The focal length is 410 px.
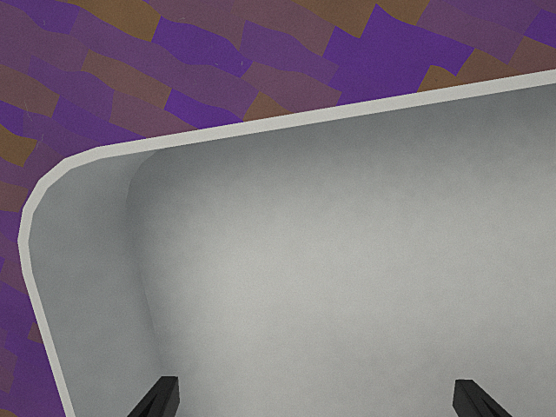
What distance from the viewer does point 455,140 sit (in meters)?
0.18

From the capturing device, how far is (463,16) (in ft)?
0.56

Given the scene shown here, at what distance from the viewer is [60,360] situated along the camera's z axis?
14.1 centimetres

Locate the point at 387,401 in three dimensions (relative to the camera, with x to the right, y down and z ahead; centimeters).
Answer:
(5.6, 9.9, 21.0)

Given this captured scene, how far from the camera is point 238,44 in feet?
0.60

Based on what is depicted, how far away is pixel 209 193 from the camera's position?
0.20 meters

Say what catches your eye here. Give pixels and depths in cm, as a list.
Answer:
- bin (308,260): 19.8 cm

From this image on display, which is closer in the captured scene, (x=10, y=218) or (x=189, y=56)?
(x=189, y=56)

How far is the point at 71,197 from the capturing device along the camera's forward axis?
5.84 inches

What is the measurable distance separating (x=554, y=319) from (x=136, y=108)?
221mm

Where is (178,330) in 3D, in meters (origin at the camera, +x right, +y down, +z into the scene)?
(-0.052, 0.063, 0.213)

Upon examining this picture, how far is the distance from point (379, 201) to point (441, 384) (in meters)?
0.10

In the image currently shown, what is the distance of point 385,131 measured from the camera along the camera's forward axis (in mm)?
181

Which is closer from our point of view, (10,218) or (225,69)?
(225,69)

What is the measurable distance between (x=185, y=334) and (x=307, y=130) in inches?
4.78

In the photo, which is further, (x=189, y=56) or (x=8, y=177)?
(x=8, y=177)

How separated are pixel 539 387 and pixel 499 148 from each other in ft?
0.40

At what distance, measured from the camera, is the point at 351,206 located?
0.19 meters
